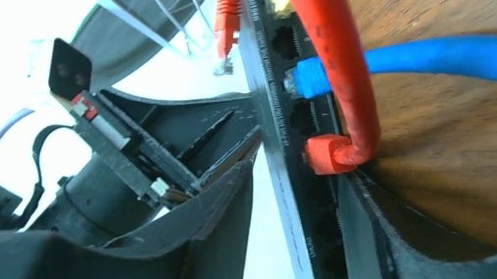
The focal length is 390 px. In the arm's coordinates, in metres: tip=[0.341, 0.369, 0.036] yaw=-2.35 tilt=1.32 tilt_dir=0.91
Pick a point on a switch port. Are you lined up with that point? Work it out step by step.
Switch port: pixel (325, 217)
Where the gripper would land if lowered vertically: (294, 170)
Gap right in the picture ≈ 0.018 m
Gap up in the picture ≈ -0.011 m
Picture right, in the arm's axes = (cos(yaw), sin(yaw)) = (cos(-2.35), sin(-2.35)) = (-0.703, -0.711)
Picture up, in the arm's axes = (-sin(yaw), cos(yaw)) = (0.711, -0.703)
Move = gap right · picture right + gap up · picture up = 0.018 · (-0.703, -0.711) + (-0.011) · (0.711, -0.703) = (-0.020, -0.005) m
Target = tip + move = (0.341, 0.369) + (-0.020, -0.005) = (0.321, 0.364) m
Distance to move = √((-0.020)² + (-0.005)²) = 0.021 m
Lined up (within 0.02 m)? 0.021 ≥ 0.02, so no
